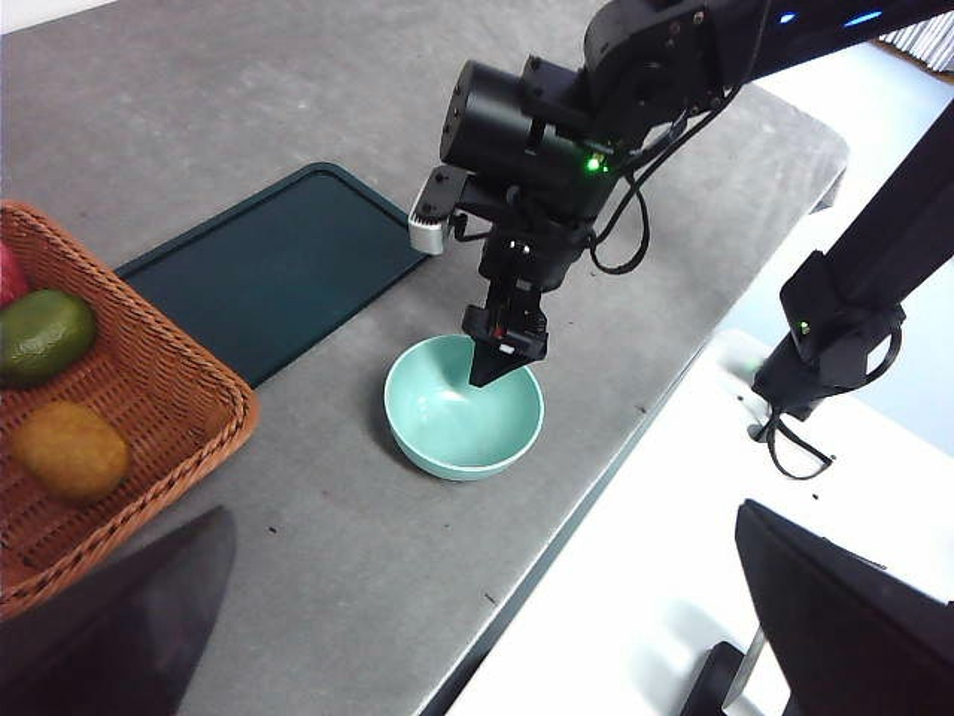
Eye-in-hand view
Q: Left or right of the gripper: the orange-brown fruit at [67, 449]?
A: left
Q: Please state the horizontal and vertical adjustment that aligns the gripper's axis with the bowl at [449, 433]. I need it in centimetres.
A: left by 3.2, down by 17.5
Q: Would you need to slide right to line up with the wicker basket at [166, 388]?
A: no
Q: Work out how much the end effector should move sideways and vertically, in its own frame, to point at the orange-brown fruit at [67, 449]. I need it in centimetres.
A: left by 26.2, down by 13.0
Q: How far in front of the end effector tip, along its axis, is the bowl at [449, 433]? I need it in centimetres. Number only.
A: 38.2
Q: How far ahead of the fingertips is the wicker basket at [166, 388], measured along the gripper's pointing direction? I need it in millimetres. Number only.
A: 348
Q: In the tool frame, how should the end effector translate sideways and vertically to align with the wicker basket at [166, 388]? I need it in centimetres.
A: left by 23.4, down by 12.1
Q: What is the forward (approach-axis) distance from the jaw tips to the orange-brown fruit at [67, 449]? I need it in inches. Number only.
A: 10.7
